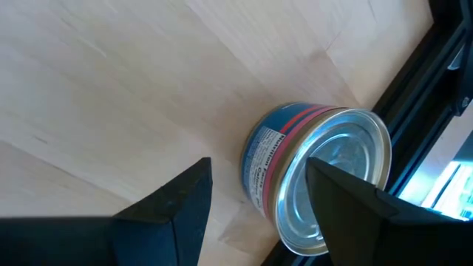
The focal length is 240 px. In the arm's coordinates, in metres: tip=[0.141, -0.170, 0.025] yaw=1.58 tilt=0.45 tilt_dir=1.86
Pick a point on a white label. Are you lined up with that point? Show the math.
White label: at (271, 137)
Where the gripper would land: (224, 148)
Error right in the image ≈ 0.020 m
Error up in the image ≈ 0.009 m
Image right, in the arm's axes = (cos(yaw), sin(yaw)) = (cos(1.58), sin(1.58)) = (-0.009, 1.000)
Image up, in the arm's axes = (-sin(yaw), cos(yaw)) = (-1.000, -0.009)
Move = error right × image right + error up × image up = 0.020 × (-0.009, 1.000) + 0.009 × (-1.000, -0.009) = (-0.009, 0.020) m
Goal = tip + move = (0.141, -0.170) + (-0.009, 0.020) = (0.132, -0.150) m
Length of the move = √((-0.009)² + 0.020²) = 0.022 m
Lined up (within 0.02 m)? 0.022 ≥ 0.02, so no
